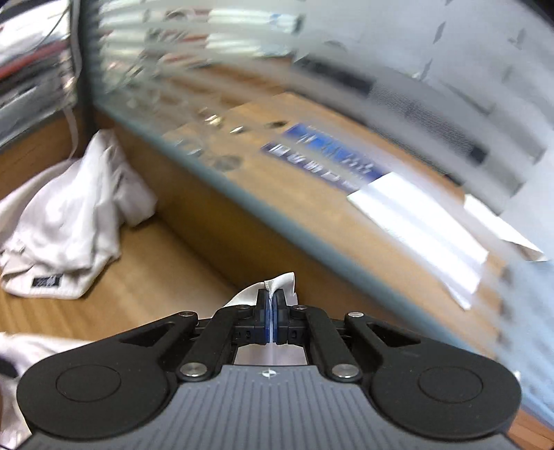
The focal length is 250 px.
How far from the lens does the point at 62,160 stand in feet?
1.007

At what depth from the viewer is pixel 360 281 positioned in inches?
5.92

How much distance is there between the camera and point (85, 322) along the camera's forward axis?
0.219m

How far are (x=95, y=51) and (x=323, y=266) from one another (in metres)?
0.401

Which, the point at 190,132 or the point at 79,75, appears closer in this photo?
the point at 190,132

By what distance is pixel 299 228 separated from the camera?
166 mm

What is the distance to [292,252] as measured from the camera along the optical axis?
0.176 metres

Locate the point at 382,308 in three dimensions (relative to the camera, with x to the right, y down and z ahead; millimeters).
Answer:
(73, 50, 148)

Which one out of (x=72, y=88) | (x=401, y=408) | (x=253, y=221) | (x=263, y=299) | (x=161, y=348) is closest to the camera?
(x=401, y=408)

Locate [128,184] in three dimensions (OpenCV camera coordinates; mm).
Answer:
(-174, -57, 285)

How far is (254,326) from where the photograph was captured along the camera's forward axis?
0.087 meters

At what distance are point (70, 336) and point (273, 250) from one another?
0.796 feet

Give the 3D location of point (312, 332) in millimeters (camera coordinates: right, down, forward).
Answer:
(14, 32, 75)

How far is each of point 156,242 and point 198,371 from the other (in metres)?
0.273

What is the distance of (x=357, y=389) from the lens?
0.047 meters

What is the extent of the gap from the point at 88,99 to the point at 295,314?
415 mm

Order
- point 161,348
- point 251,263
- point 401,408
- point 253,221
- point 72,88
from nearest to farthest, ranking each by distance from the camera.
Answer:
point 401,408 → point 161,348 → point 253,221 → point 251,263 → point 72,88

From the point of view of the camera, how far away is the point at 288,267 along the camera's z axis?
18.8 cm

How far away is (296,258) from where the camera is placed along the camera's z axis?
176 mm

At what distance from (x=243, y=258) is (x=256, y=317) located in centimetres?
13.3

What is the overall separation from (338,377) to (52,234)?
1.130ft

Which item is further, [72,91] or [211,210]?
[72,91]

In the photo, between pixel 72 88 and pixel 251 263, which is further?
pixel 72 88
